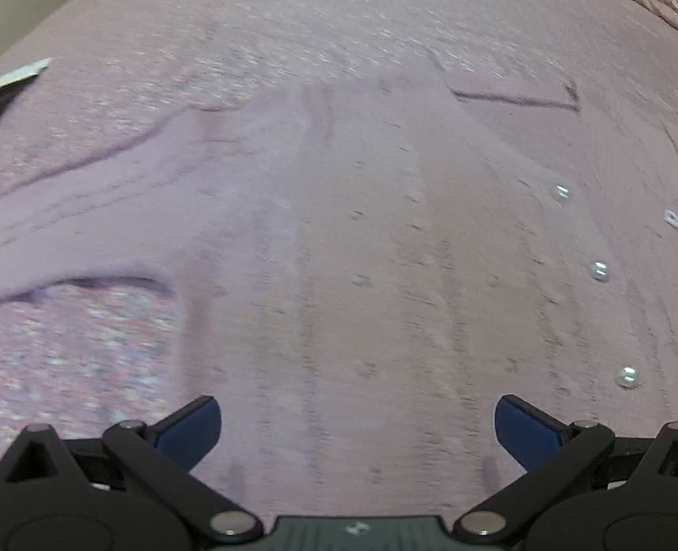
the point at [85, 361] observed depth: 20 cm
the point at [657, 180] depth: 27 cm
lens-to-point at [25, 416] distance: 18 cm
